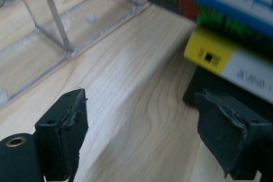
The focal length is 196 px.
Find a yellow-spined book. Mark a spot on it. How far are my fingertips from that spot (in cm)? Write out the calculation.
Where the fingertips would meet: pixel (147, 111), depth ≈ 11.2 cm
Yellow-spined book: pixel (255, 71), depth ≈ 8.5 cm
Forward = object depth − fingertip depth = 8.5 − 11.2 = -2.7 cm
Right of the fingertips ≈ 4.5 cm
Down from the fingertips ≈ -1.8 cm
Straight-line distance = √(forward² + right² + down²) = √((-2.7)² + 4.5² + (-1.8)²) = 5.5 cm
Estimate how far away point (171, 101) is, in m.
0.136
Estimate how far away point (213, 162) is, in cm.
11.6
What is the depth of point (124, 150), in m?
0.120
